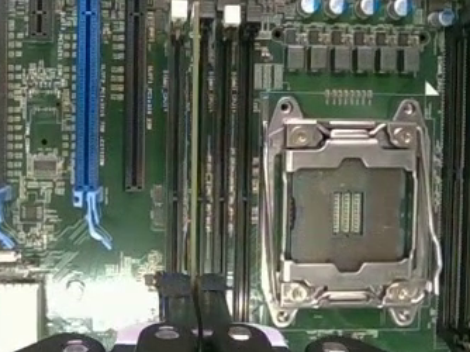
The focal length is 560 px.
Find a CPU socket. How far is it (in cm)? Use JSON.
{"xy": [349, 240], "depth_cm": 24.8}
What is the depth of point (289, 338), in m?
0.25
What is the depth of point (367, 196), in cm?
24.8
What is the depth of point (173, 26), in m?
0.24
